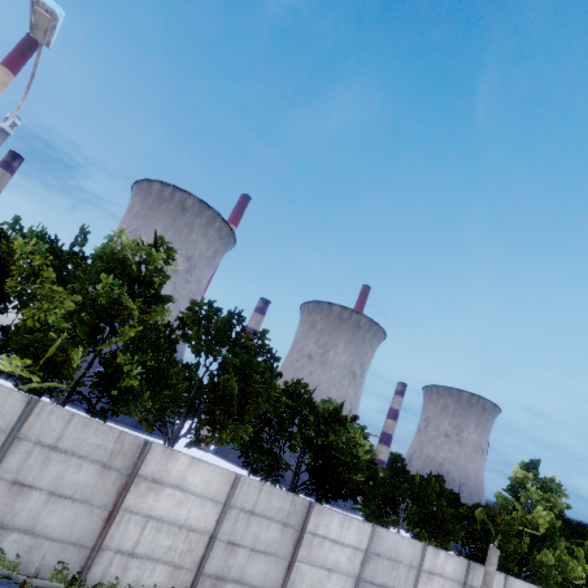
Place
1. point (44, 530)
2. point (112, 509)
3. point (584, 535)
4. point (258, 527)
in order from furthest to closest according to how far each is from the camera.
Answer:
point (584, 535)
point (258, 527)
point (112, 509)
point (44, 530)

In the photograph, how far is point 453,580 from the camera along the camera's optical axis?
16.8 m

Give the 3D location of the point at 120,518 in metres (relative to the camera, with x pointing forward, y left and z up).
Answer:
(10.68, 4.58, -5.96)

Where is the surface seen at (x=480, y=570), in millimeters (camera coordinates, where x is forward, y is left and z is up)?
(17701, -8217, -12230)

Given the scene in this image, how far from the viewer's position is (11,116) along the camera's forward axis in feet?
29.7

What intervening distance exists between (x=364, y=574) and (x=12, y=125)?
17049 mm

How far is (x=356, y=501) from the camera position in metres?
22.8

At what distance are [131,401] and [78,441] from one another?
3.70 metres

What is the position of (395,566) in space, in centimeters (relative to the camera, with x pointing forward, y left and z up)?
(1526, -383, -1039)

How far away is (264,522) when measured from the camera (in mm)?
12762

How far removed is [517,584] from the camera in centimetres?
1888

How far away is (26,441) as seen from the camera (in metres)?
9.77

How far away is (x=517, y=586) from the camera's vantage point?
18875mm

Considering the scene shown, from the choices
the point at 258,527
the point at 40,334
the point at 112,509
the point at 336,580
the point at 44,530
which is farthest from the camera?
the point at 336,580

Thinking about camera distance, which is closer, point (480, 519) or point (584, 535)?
point (480, 519)

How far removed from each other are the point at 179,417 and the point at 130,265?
723 centimetres

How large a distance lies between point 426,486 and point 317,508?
10428 millimetres

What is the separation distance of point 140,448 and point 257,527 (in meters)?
4.61

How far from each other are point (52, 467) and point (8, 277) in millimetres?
6298

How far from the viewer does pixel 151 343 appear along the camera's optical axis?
1521 cm

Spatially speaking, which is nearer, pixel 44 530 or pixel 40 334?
pixel 44 530

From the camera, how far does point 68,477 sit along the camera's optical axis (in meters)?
10.1

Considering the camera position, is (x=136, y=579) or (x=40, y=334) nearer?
(x=136, y=579)
